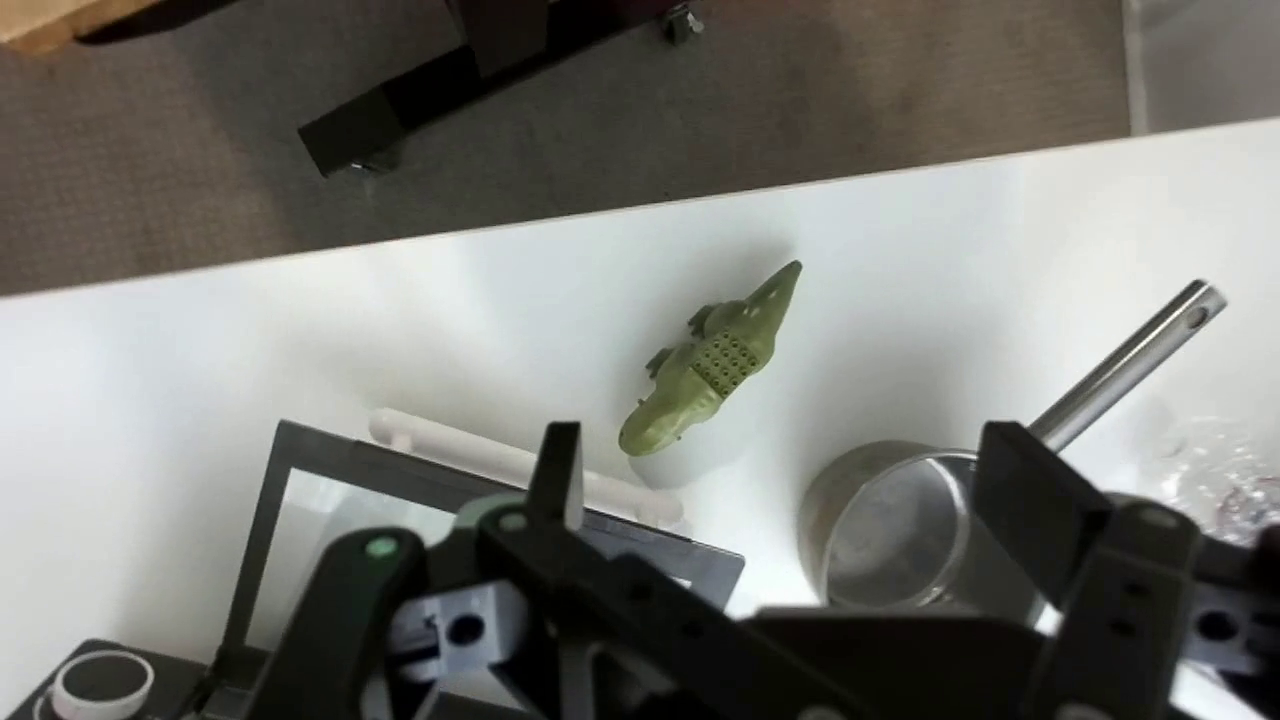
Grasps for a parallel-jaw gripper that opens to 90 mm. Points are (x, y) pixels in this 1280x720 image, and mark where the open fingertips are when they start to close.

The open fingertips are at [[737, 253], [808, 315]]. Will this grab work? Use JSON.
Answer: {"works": false, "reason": "off_balance"}

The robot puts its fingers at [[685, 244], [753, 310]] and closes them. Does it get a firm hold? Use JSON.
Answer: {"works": false, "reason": "finger_hits_object"}

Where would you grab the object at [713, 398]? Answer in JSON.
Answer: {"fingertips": [[683, 322], [747, 390]]}

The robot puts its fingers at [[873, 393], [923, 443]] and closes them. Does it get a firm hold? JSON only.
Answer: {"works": false, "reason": "finger_hits_object"}

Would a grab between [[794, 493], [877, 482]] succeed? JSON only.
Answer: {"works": false, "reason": "slips"}

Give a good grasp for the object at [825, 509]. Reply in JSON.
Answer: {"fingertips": [[804, 473], [856, 520]]}

